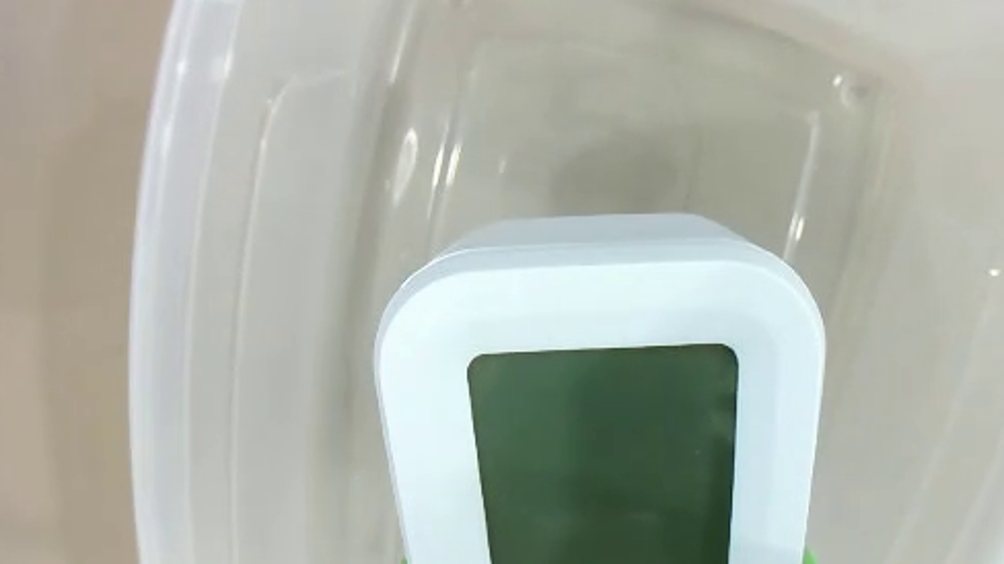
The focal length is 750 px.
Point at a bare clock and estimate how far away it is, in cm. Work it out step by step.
Position in the image: (599, 542)
Endpoints: (401, 525), (804, 521)
Apparent size = sqrt((804 - 401)^2 + (525 - 521)^2) = 403 px
Physical size: about 6.0 cm
Distance = focal length * physical size / apparent size = 750 * 6.0 / 403 = 11.2 cm
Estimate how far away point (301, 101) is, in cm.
20.6
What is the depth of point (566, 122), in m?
0.23
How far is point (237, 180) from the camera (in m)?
0.17
